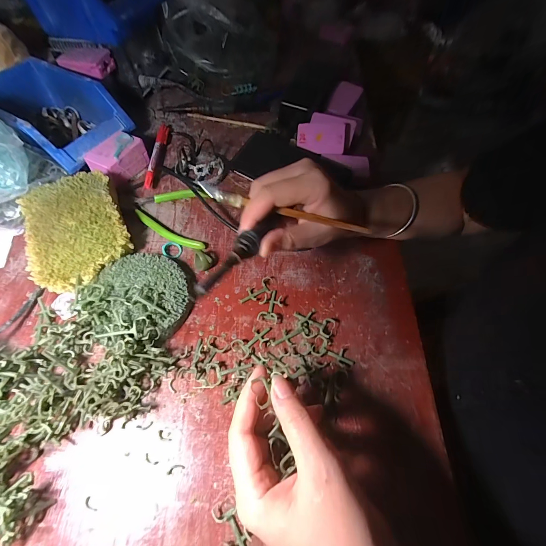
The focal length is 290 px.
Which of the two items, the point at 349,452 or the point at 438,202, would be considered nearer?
the point at 349,452

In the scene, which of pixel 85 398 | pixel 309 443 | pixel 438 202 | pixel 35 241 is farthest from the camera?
pixel 438 202

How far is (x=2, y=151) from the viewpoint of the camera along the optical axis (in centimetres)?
31.2

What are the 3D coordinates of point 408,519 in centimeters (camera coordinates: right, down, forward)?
(10.3, 18.7, 22.2)

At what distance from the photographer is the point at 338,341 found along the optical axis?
0.300m

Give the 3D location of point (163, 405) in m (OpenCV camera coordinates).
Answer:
(-0.099, 0.120, 0.265)

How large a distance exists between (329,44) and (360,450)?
2.713 ft

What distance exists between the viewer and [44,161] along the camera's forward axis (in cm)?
36.8

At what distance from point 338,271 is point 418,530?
0.233 metres

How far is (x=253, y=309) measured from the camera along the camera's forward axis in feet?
1.040

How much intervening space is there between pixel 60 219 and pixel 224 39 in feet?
1.325

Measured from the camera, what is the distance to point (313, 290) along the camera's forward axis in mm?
331

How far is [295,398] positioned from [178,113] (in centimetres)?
50.1

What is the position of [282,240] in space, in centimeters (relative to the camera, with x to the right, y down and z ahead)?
(0.8, -2.7, 24.5)

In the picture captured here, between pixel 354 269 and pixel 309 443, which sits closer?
pixel 309 443

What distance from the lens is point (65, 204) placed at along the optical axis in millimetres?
324

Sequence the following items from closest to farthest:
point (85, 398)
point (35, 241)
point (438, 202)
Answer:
point (85, 398)
point (35, 241)
point (438, 202)

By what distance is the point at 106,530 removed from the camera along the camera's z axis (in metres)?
0.219

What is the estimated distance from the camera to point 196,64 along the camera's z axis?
50.7 cm

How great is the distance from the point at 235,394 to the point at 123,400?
0.096 meters

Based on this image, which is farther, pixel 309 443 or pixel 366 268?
pixel 366 268

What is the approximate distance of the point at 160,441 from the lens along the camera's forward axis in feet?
0.819

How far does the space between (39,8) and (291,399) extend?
0.635 m
